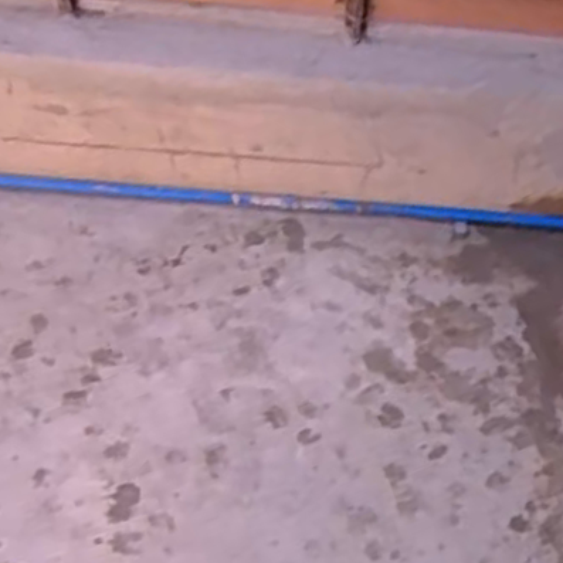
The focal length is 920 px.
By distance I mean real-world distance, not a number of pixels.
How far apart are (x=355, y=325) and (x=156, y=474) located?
18.43 inches

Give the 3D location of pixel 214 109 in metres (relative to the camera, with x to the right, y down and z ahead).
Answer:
(-0.122, -0.324, 1.745)

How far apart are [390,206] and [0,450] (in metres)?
0.88

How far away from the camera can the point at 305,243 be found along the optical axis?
191.6 cm

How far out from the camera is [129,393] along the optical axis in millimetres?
1720

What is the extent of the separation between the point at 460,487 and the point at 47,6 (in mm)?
1128

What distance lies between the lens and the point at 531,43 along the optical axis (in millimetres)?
1621

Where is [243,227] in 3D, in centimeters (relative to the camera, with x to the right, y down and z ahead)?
(-7.6, -11.3, 193.3)

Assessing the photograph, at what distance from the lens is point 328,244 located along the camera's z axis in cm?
190.6

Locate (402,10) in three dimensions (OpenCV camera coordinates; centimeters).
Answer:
(21.7, -48.6, 162.4)

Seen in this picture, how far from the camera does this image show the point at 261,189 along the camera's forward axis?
6.264ft

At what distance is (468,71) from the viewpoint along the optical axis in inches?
65.56

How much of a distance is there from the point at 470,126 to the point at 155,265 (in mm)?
681

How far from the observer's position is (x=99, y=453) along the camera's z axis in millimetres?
1648

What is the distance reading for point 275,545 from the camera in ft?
5.12

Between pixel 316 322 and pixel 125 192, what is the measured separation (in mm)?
499

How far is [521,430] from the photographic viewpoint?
167.5cm

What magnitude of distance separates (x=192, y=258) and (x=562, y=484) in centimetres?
84.2
